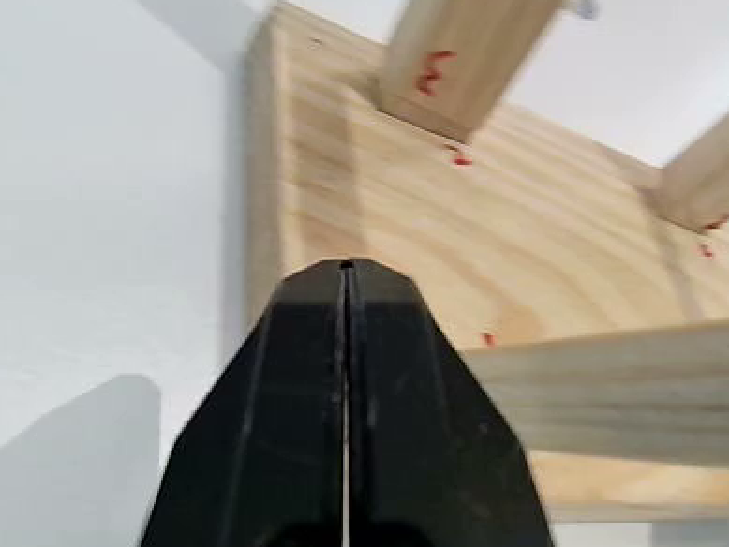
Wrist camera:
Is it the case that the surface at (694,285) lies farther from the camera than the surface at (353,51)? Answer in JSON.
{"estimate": true}
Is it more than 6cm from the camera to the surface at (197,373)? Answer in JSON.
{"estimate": true}
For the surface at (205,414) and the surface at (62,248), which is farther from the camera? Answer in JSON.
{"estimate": "surface at (62,248)"}
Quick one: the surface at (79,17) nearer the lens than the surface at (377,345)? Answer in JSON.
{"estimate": false}
